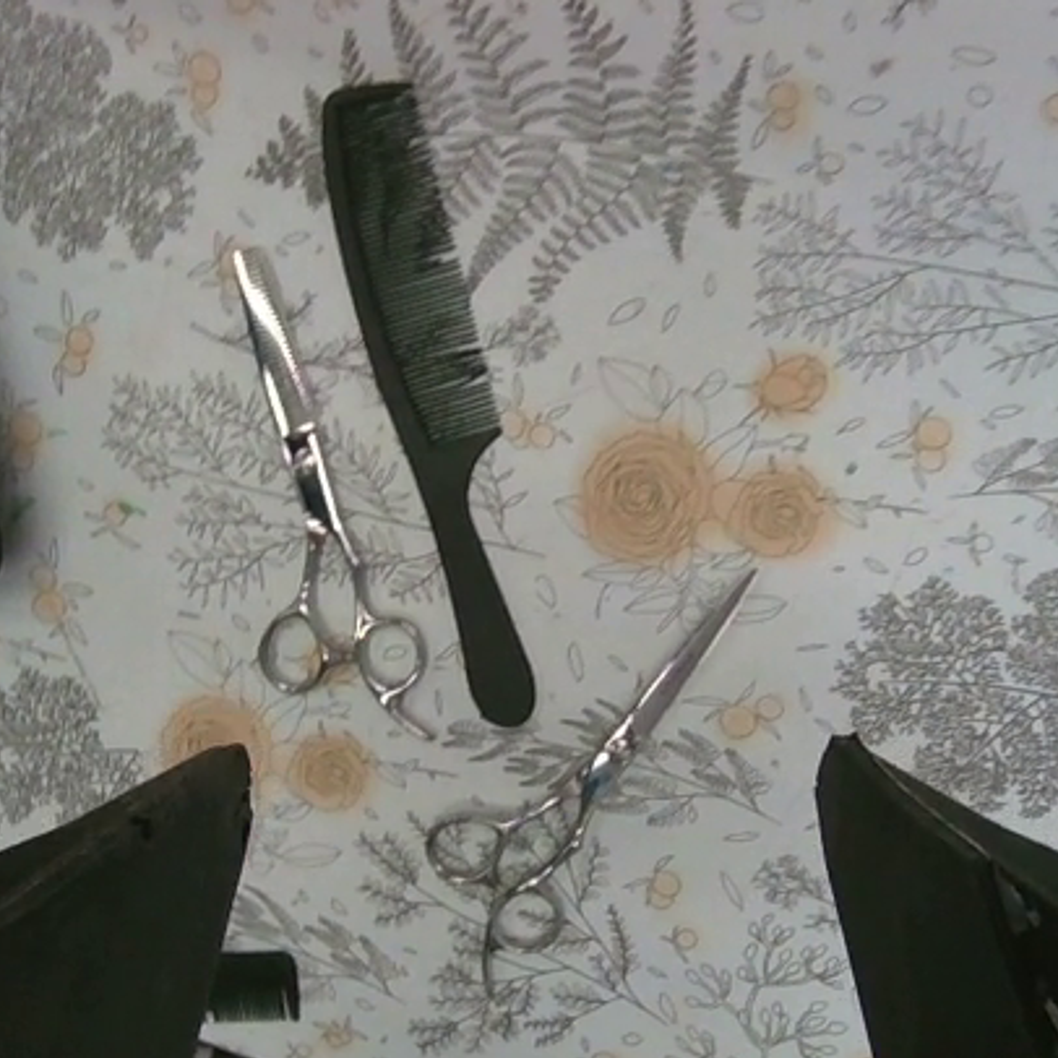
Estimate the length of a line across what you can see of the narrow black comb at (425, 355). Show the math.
Real size ≈ 20.6 cm
Edge pixels: (354, 88), (523, 720)
Apparent size = √((523 - 354)² + (720 - 88)²) = 654 px
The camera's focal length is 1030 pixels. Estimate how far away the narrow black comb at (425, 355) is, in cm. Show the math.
Distance from the camera = focal length × real size / apparent size = 1030 × 20.6 / 654 = 32.4 cm
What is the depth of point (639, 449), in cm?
32.1
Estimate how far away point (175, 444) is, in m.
0.342
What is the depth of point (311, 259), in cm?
32.7
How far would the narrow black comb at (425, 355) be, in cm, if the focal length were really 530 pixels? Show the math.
Distance from the camera = focal length × real size / apparent size = 530 × 20.6 / 654 = 16.7 cm
